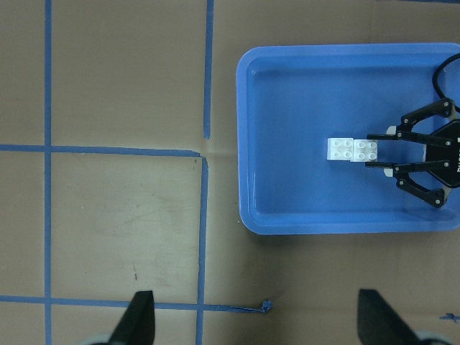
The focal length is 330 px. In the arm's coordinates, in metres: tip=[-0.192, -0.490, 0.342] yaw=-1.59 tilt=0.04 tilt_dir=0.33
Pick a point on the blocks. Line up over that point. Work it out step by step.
Blocks: pixel (351, 150)
Where the gripper would land: (244, 199)
Error right in the image ≈ 0.156 m
Error up in the image ≈ 0.068 m
Image right, in the arm's axes = (cos(yaw), sin(yaw)) = (cos(-1.59), sin(-1.59)) = (-0.019, -1.000)
Image up, in the arm's axes = (-sin(yaw), cos(yaw)) = (1.000, -0.019)
Move = error right × image right + error up × image up = 0.156 × (-0.019, -1.000) + 0.068 × (1.000, -0.019) = (0.065, -0.157) m
Goal = tip + move = (-0.192, -0.490) + (0.065, -0.157) = (-0.127, -0.647) m
Distance to move = √(0.065² + (-0.157)²) = 0.170 m
Already lined up (within 0.02 m)? 0.170 ≥ 0.02, so no
